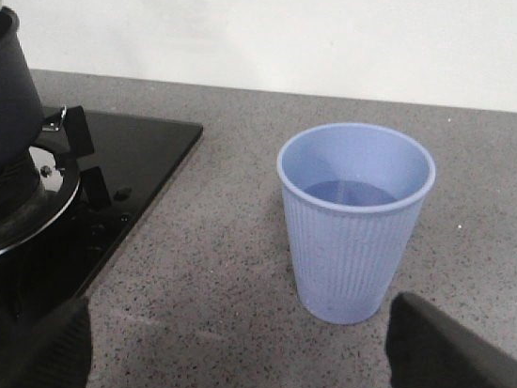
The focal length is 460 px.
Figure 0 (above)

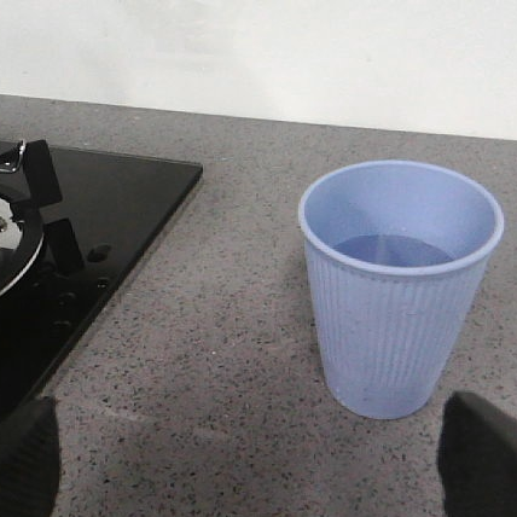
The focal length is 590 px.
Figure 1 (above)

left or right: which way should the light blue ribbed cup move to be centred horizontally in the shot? left
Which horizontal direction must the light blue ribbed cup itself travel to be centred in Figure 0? left
